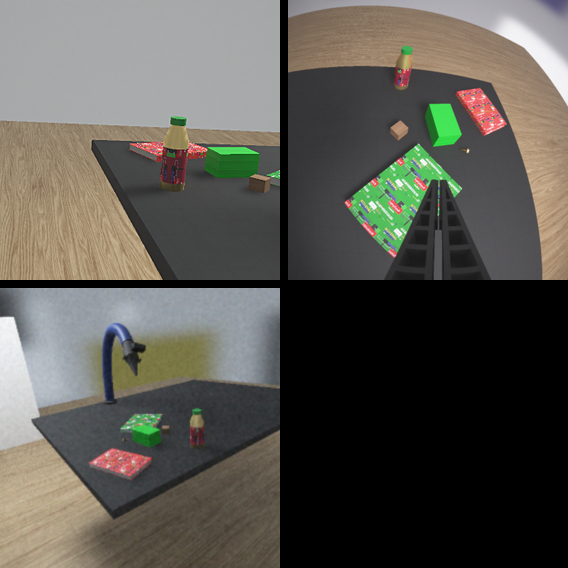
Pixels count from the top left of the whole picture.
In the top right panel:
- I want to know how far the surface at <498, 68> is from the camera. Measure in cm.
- 232.8 cm
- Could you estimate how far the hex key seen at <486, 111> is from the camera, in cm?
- 47.8 cm
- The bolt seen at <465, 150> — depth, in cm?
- 39.7 cm
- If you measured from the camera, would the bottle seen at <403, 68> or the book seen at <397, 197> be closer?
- The book
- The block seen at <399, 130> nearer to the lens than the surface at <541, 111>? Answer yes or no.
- Yes
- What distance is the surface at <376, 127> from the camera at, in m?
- 0.374 m
